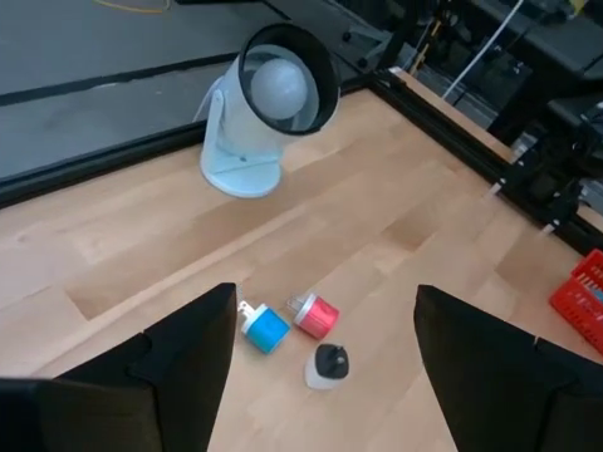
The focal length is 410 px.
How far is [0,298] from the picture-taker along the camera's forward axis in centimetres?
32.1

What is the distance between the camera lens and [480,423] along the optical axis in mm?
77

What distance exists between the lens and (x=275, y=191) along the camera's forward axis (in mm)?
528

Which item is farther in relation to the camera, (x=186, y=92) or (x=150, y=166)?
(x=186, y=92)

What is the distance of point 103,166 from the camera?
0.439 m

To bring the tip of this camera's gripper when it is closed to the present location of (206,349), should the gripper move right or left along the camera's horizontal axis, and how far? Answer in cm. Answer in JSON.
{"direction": "left", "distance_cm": 2.5}

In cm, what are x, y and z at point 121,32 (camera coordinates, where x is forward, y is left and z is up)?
(223.3, 101.2, 108.8)

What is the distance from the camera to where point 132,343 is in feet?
0.225

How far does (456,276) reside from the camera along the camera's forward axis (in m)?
0.550

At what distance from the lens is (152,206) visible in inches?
17.30

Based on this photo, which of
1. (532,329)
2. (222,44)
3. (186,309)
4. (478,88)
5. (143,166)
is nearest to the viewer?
(186,309)

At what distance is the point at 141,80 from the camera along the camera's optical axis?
2021mm

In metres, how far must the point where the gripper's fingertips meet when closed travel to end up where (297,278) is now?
0.342

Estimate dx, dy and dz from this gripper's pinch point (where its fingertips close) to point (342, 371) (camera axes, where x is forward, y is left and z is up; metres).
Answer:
(0.242, -0.029, -0.105)

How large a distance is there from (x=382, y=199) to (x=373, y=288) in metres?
0.169

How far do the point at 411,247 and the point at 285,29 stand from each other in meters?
0.317

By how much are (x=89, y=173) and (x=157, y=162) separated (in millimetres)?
80

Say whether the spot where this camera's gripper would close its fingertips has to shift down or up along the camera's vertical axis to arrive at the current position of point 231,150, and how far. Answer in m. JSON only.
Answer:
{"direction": "up", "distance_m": 0.109}

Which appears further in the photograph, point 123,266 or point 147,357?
point 123,266

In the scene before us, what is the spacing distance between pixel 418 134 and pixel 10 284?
68.5 centimetres

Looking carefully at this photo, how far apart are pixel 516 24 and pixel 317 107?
881 mm

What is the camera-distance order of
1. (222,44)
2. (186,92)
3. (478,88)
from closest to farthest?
(186,92) → (222,44) → (478,88)

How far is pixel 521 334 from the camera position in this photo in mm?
77

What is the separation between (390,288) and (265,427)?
0.228m

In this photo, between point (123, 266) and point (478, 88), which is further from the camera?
point (478, 88)

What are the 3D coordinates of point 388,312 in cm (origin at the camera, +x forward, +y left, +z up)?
(46.7, -9.9, -9.8)

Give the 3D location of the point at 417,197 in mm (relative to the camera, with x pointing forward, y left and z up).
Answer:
(641, -180, 44)
